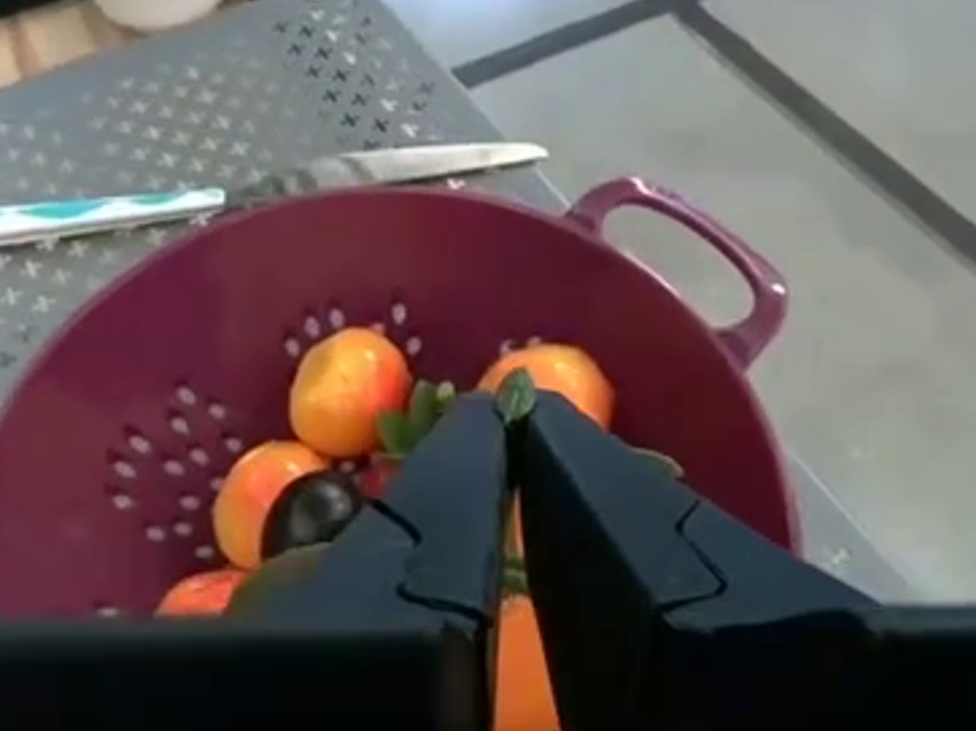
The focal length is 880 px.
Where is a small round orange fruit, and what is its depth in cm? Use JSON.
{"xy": [276, 459], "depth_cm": 19.7}
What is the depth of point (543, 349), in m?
0.194
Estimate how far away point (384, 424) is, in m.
0.196
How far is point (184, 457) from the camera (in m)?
0.208
